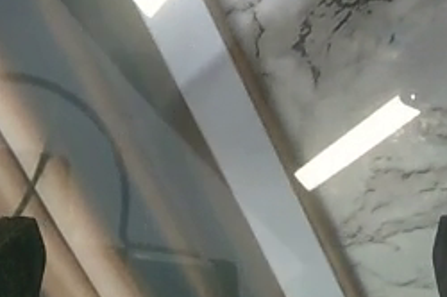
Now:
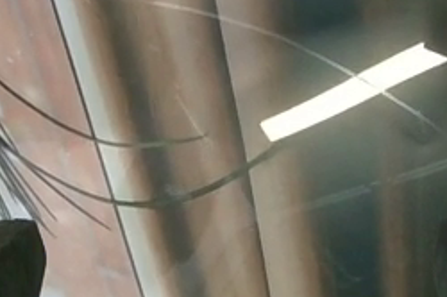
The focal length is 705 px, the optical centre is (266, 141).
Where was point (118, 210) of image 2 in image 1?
out of view
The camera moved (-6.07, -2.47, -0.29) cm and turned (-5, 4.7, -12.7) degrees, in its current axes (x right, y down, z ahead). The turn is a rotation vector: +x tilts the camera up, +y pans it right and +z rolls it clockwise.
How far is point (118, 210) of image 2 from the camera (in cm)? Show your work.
In image 1: out of view, so can't triangulate
Depth ≈ 22.3 cm
